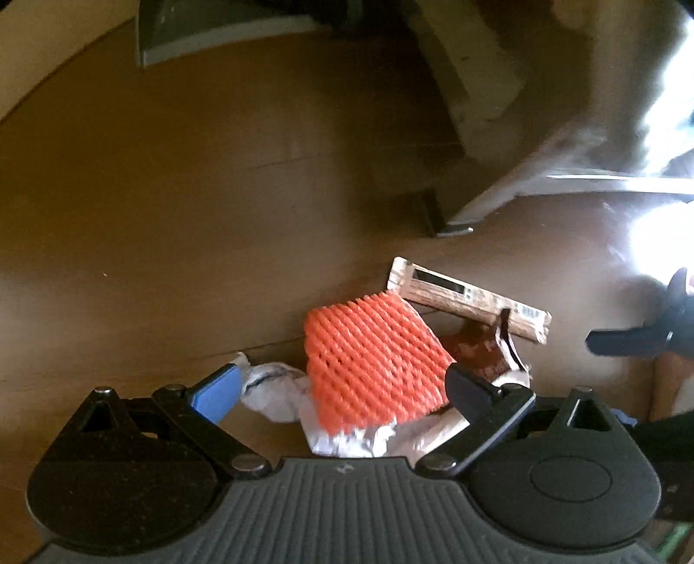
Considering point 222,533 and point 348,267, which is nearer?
point 222,533

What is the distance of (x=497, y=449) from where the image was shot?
6.1cm

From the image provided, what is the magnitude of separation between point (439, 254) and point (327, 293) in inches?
3.98

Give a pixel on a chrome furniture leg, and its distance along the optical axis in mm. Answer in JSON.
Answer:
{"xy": [477, 208], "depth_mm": 220}

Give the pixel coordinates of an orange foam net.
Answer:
(373, 365)

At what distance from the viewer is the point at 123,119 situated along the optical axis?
0.26 meters

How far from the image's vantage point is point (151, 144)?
258 mm

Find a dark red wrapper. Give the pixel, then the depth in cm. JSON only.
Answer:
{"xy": [482, 347], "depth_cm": 25.5}

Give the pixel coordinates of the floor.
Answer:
(659,234)

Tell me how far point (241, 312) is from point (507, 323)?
0.22 meters

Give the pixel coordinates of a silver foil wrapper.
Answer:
[347, 437]

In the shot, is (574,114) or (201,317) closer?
(574,114)

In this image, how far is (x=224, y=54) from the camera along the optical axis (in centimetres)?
27.1

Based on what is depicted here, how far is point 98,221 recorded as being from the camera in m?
0.25

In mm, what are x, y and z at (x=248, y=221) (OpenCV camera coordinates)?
(-79, -56, 260)

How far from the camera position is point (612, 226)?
296mm

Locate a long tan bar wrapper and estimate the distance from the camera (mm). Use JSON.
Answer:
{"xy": [468, 299], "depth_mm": 259}

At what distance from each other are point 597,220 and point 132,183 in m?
0.51

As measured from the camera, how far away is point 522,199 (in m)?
0.28

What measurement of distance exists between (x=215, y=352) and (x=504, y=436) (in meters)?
0.23

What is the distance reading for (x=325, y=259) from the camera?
263 mm

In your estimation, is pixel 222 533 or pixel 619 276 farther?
pixel 619 276

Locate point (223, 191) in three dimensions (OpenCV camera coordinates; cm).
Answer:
(-10.4, -8.4, 26.0)
